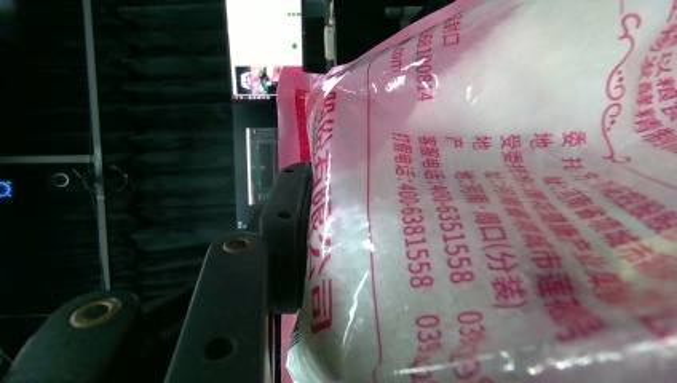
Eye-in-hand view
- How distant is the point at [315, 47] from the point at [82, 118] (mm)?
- The distance of the point at [82, 118] from the point at [315, 47] is about 1774 millimeters.
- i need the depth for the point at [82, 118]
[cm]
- Relative to the camera, the point at [82, 118] sits at a depth of 249.1 centimeters.
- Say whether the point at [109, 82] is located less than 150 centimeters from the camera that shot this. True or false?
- false
